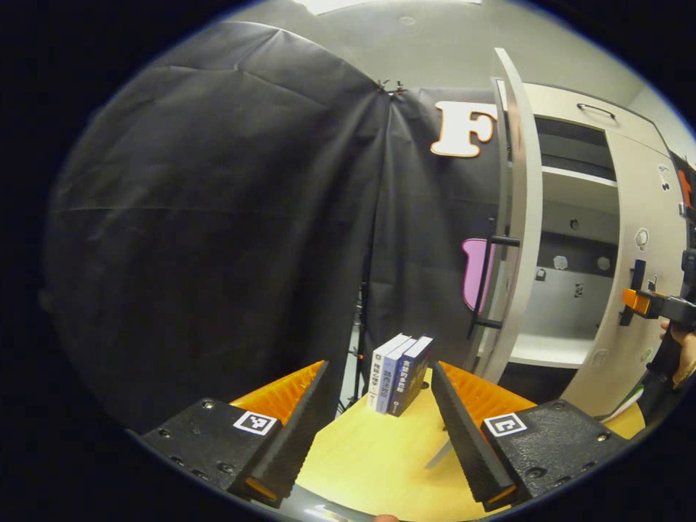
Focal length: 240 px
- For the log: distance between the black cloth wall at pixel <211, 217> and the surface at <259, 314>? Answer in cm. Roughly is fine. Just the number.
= 27
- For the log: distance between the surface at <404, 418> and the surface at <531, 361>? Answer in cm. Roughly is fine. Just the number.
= 41
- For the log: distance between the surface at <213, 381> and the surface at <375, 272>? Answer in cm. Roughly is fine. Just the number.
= 61
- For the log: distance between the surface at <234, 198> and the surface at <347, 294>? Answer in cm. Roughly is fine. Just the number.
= 47
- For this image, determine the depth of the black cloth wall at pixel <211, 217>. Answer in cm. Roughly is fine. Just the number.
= 39
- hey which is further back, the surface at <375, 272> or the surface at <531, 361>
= surface at <375, 272>
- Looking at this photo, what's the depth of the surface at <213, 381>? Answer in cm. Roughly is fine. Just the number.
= 40
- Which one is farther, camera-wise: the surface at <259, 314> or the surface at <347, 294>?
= surface at <347, 294>
